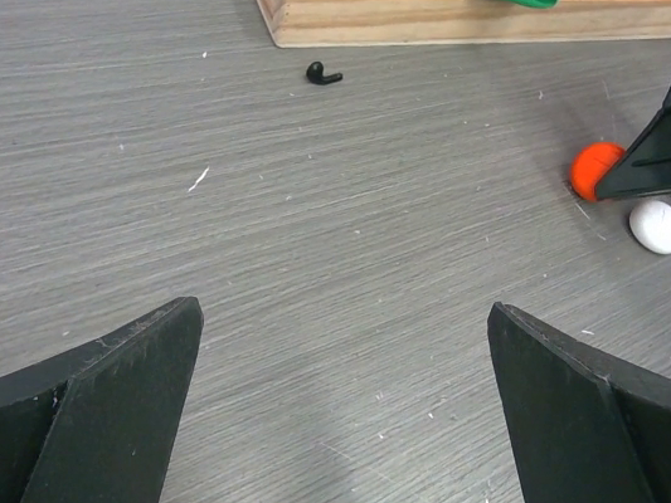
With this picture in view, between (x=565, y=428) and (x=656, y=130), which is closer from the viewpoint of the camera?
(x=565, y=428)

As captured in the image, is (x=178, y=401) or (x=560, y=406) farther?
(x=178, y=401)

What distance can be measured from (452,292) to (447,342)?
0.125ft

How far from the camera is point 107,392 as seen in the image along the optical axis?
0.094m

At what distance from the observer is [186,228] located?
1.037 ft

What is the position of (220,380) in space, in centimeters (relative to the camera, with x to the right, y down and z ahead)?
(-6.3, 7.2, 27.5)

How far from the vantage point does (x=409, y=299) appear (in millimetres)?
328

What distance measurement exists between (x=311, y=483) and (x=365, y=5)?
360 mm

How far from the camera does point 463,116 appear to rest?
1.419 feet

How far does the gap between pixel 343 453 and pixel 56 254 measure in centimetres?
19.9

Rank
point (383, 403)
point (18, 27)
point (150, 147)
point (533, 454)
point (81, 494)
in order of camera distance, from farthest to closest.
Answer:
1. point (18, 27)
2. point (150, 147)
3. point (383, 403)
4. point (533, 454)
5. point (81, 494)

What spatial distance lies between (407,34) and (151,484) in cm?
43.5

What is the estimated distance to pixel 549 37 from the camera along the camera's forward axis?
52.0 centimetres

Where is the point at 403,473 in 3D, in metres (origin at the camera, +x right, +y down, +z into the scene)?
(0.038, 0.124, 0.273)

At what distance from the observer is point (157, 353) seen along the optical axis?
117 mm

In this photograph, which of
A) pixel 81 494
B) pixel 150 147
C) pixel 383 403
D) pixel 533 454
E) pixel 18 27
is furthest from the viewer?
pixel 18 27

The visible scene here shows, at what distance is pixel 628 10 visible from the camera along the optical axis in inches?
20.70

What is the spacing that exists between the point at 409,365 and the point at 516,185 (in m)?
0.192

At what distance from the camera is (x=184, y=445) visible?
0.835 ft

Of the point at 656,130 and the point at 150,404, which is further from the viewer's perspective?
the point at 656,130

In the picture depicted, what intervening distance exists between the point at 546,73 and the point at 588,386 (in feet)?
1.608

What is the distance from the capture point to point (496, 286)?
0.351m

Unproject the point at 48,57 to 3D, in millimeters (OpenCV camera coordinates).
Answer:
(-205, -139, 356)
